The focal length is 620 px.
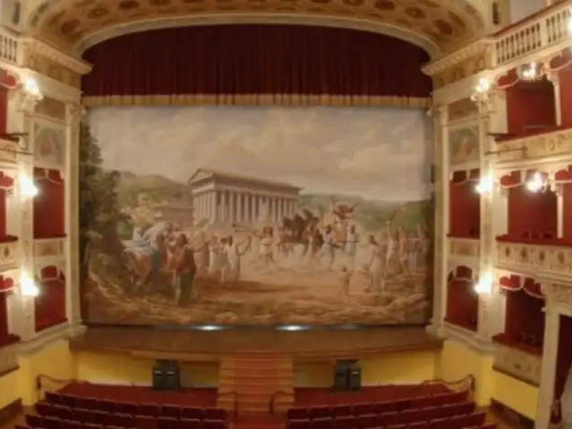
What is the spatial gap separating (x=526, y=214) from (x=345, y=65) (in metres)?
6.59

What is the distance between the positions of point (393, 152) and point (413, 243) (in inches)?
105

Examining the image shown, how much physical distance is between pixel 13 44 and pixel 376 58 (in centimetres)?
946

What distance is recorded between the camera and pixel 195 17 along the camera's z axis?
1752 centimetres

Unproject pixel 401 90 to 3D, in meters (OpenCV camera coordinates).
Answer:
(3.26, -3.50, 17.54)

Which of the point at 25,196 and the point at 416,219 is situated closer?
the point at 25,196

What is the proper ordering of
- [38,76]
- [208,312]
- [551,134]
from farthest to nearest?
[208,312], [38,76], [551,134]

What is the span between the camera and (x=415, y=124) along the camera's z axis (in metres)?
17.9

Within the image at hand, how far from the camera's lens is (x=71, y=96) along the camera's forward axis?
1660 cm

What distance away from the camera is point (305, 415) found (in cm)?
1259

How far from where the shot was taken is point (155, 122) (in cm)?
1786

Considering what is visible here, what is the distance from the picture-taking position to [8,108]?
14153mm

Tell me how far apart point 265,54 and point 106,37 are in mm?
4515

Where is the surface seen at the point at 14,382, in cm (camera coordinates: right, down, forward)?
(-611, 377, 1399)

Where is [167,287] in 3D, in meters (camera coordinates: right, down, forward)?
(-3.36, 2.08, 17.67)

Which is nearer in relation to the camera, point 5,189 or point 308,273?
point 5,189

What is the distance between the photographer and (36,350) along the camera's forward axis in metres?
14.5

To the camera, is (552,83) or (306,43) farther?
(306,43)

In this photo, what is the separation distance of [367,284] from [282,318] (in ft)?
8.61

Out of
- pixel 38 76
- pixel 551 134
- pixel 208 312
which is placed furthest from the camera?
pixel 208 312

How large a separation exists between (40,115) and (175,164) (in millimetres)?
3957

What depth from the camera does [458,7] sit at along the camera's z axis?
14.8 metres

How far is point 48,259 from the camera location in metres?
15.6
